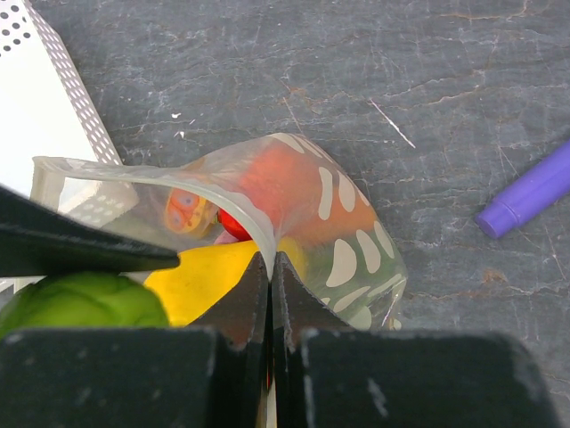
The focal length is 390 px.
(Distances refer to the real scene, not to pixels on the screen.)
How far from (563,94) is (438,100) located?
110 millimetres

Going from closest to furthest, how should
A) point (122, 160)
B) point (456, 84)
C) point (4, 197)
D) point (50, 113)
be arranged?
point (4, 197) → point (456, 84) → point (122, 160) → point (50, 113)

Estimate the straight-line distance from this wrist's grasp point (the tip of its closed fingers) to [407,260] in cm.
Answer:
22.9

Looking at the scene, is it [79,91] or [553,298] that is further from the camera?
[79,91]

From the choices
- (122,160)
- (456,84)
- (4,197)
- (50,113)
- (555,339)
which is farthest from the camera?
(50,113)

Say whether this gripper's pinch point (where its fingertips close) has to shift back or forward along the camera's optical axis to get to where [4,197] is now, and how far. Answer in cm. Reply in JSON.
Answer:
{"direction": "back", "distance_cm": 3.8}

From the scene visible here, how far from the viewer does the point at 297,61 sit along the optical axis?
0.415 m

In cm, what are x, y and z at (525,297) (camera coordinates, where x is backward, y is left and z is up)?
(-32.4, -20.0, -7.0)

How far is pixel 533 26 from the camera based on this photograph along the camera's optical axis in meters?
0.382

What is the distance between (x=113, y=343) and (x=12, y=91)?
22.23 inches

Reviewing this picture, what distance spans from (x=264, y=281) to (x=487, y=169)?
0.316 meters

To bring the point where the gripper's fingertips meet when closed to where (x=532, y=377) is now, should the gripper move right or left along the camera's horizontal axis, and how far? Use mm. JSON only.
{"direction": "right", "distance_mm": 26}

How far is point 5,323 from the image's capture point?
0.411 feet

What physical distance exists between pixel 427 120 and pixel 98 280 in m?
0.334

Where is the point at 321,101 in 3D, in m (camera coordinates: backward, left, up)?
(-0.399, -0.037, 0.116)

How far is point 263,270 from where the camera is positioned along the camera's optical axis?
0.393 ft

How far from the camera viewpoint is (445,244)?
0.345m

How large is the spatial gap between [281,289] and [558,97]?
0.385 m

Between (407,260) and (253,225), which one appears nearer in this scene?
(253,225)

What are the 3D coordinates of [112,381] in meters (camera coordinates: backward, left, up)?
(-0.031, 0.014, -0.014)

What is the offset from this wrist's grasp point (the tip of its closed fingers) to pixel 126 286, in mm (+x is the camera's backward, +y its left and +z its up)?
(6, 54, -10)

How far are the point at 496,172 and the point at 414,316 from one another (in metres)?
0.151

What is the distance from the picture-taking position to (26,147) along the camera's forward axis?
1.453 ft

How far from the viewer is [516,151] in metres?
0.355

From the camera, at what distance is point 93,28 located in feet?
1.556

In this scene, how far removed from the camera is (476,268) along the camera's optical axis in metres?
0.336

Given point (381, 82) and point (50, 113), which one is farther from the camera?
point (50, 113)
